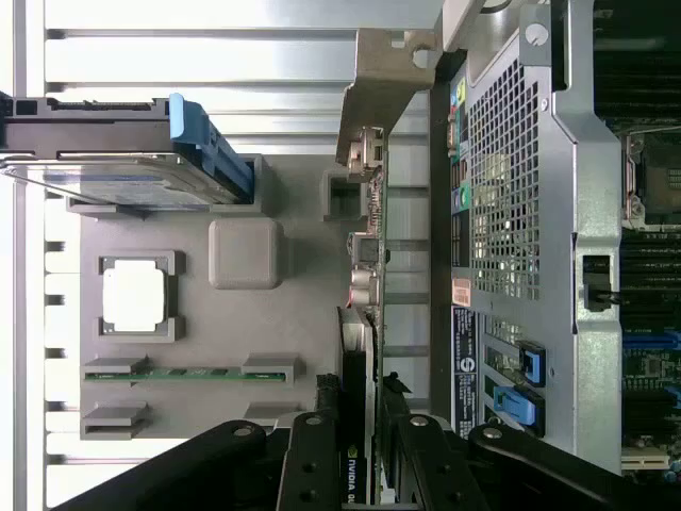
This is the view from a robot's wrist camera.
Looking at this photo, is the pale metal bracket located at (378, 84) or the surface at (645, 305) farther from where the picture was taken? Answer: the surface at (645, 305)
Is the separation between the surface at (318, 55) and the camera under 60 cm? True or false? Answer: true
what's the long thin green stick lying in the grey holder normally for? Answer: Computer memory (RAM)
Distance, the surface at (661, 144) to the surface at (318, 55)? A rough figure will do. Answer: 20 cm
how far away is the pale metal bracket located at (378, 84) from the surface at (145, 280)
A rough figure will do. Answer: 17 cm
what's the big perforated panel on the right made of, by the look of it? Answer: It looks like bare sheet metal, probably steel.
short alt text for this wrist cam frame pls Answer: Gripper holding a graphics card beside a computer chassis
